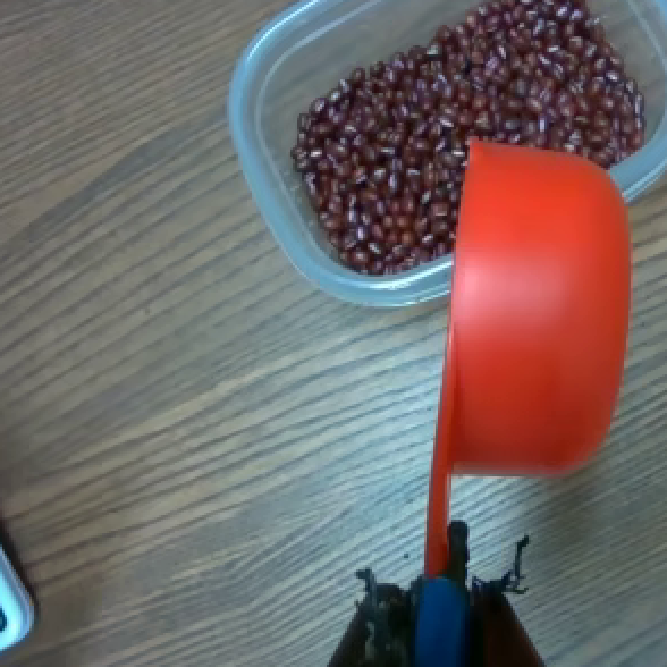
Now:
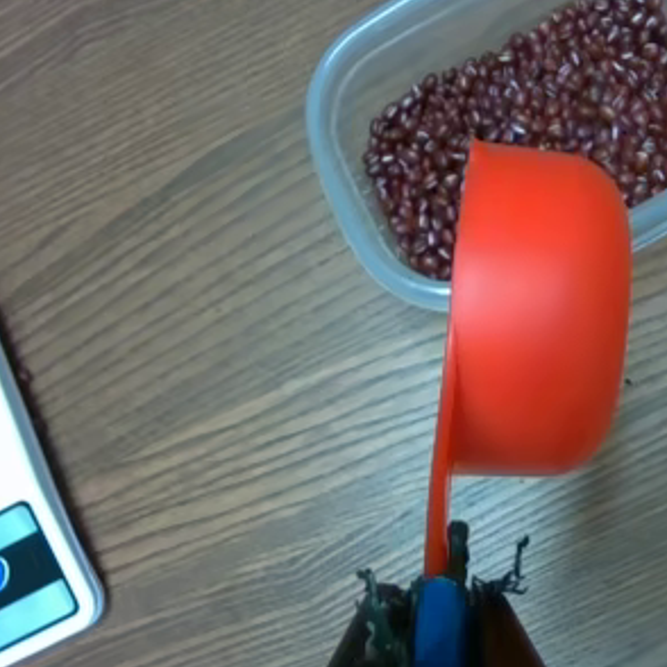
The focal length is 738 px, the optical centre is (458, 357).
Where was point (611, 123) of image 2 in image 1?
[538, 116]
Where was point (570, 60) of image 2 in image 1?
[497, 53]
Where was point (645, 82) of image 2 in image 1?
[571, 75]
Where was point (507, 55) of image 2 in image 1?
[434, 49]
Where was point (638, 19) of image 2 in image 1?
[563, 12]
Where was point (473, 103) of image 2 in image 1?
[401, 97]
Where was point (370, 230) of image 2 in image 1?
[299, 227]
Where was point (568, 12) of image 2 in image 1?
[494, 6]
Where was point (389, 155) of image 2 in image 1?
[317, 150]
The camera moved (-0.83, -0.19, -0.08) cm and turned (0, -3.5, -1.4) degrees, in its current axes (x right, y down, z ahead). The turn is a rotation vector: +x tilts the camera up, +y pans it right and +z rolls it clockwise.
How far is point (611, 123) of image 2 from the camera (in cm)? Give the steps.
Match in image 1: (538, 116)
Lens distortion: small
With the camera's turn undone = (538, 116) rotated by (0, 3.5, 1.4) degrees = (590, 116)
Parallax in x = 590 - 611 = -21 px
Pixels from centre = 590 - 458 = 132 px
Depth = (focal length * move right - pixels from centre * move ahead) / parallax = (738 * (-0.83) - 132 * (-0.08)) / (-21) = (-612.54 - (-10.56)) / (-21) = -601.98 / (-21) = 28.7 cm
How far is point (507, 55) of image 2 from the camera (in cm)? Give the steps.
Match in image 1: (434, 49)
Lens distortion: small
With the camera's turn undone = (434, 49) rotated by (0, 3.5, 1.4) degrees = (487, 49)
Parallax in x = 487 - 507 = -20 px
Pixels from centre = 487 - 458 = 29 px
Depth = (focal length * move right - pixels from centre * move ahead) / parallax = (738 * (-0.83) - 29 * (-0.08)) / (-20) = (-612.54 - (-2.32)) / (-20) = -610.22 / (-20) = 30.5 cm
